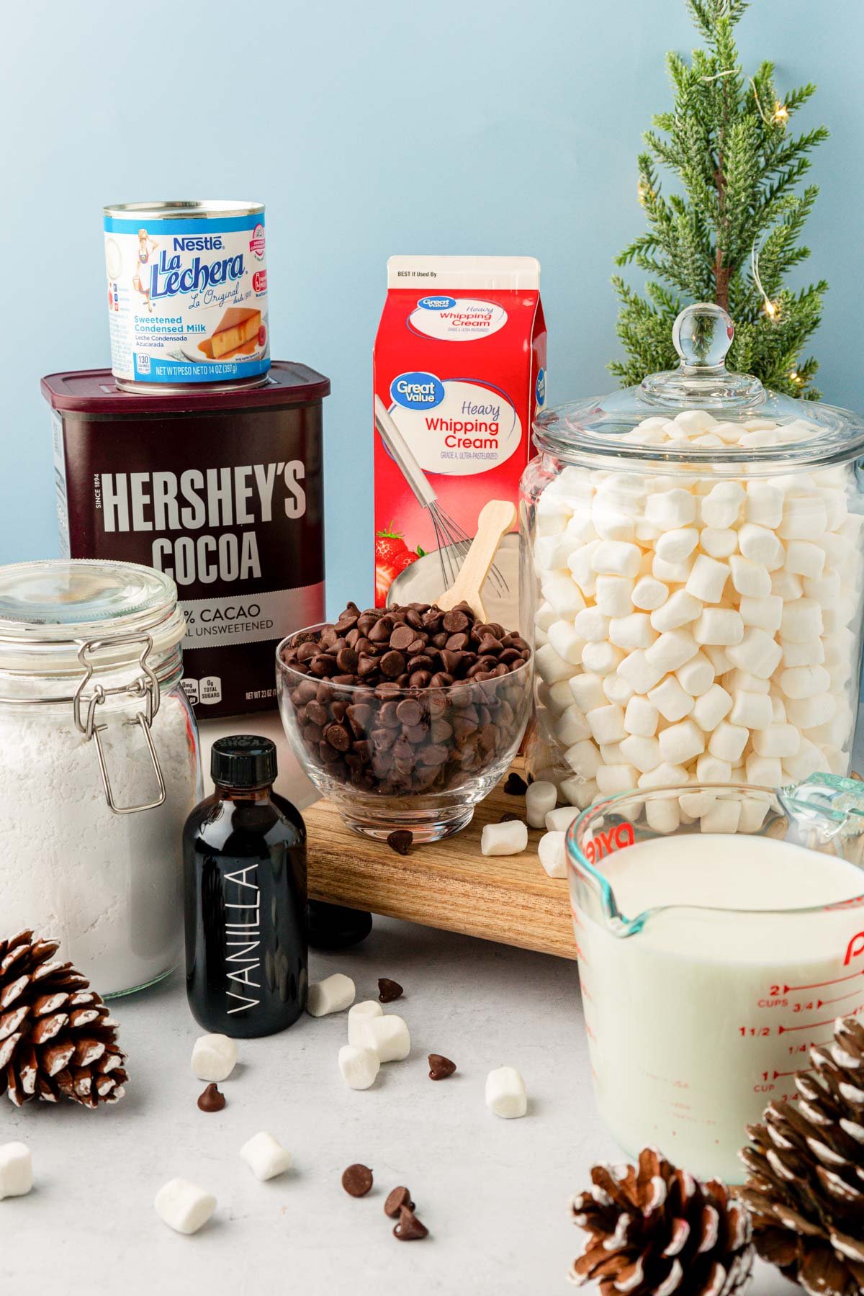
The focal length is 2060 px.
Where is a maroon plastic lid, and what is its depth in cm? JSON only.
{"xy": [173, 402], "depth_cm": 91.7}
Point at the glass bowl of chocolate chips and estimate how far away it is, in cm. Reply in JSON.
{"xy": [406, 712], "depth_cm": 81.7}
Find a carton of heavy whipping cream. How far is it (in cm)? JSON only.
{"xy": [451, 399], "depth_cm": 96.8}
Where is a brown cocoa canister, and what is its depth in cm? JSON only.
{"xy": [202, 511], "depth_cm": 93.8}
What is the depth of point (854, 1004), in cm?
71.2
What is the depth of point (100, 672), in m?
0.81
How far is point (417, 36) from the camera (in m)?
1.09
